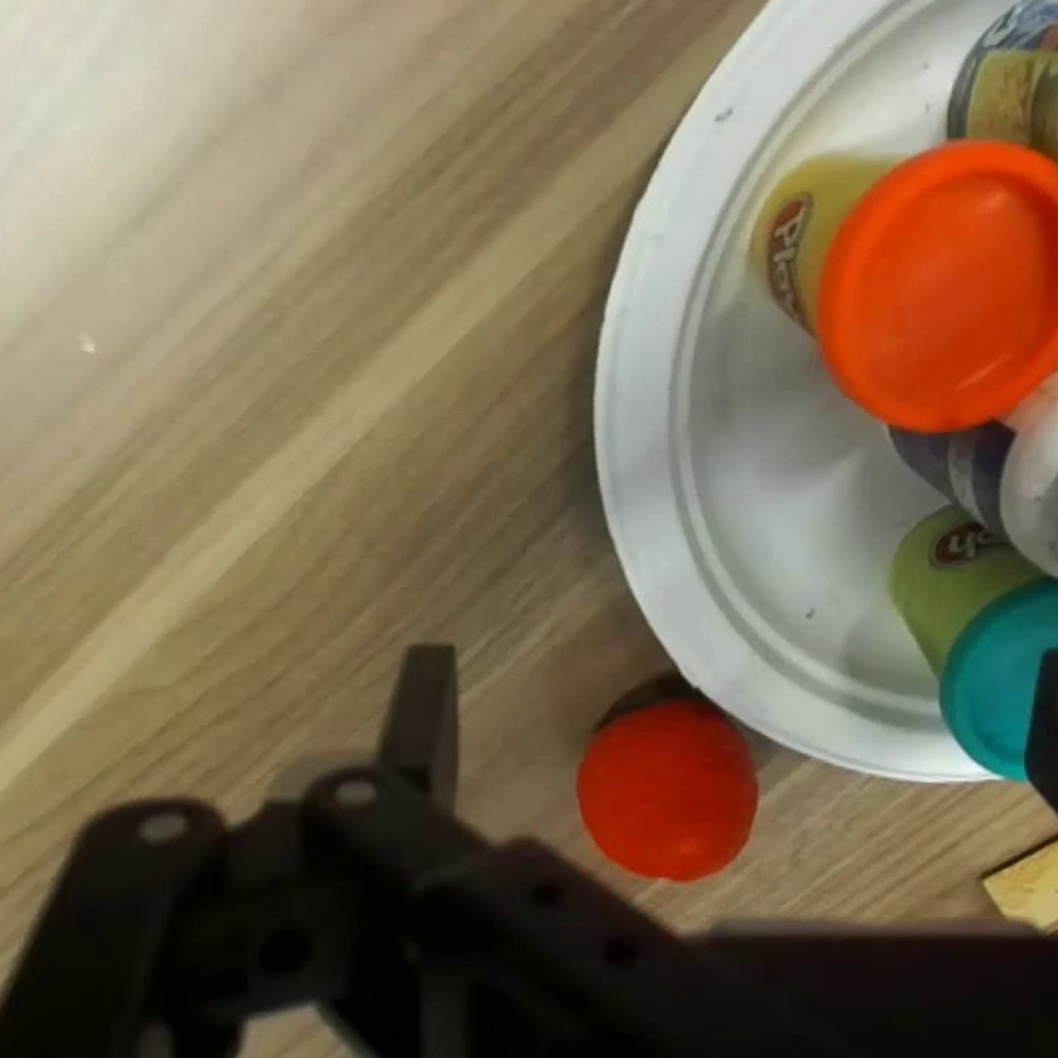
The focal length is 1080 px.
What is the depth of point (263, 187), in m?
0.223
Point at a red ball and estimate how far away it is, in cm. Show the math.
Location: (670, 791)
Edges: (600, 721), (735, 856)
Size in the image = √((735 - 600)² + (856 - 721)²) = 191 px
Actual size ≈ 4.5 cm
Depth = focal length × actual size / size in the image = 1080 × 4.5 / 191 = 25.4 cm
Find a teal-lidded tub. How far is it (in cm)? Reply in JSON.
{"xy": [997, 682], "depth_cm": 22.9}
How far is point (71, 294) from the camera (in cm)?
22.8
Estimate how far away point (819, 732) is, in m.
0.270
